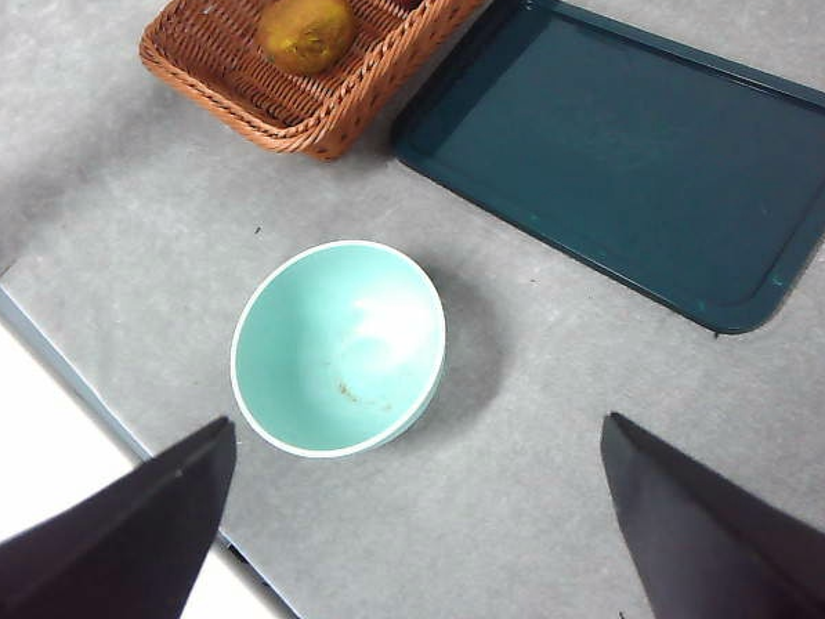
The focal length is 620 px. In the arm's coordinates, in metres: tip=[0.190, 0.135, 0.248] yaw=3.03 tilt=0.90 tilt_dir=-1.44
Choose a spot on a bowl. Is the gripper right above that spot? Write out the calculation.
Bowl: at (337, 347)
Spot straight below the gripper: (541, 550)
Error right in the picture ~ -0.115 m
Error up in the picture ~ 0.117 m
Picture right, in the arm's axes = (cos(yaw), sin(yaw)) = (cos(3.03), sin(3.03)) = (-0.994, 0.111)
Picture up, in the arm's axes = (-sin(yaw), cos(yaw)) = (-0.111, -0.994)
Move = error right * picture right + error up * picture up = -0.115 * (-0.994, 0.111) + 0.117 * (-0.111, -0.994) = (0.101, -0.129) m
Goal = tip + move = (0.190, 0.135) + (0.101, -0.129) = (0.291, 0.006) m
Length of the move = sqrt(0.101**2 + (-0.129)**2) = 0.164 m
Lined up (within 0.02 m)? 0.164 >= 0.02, so no
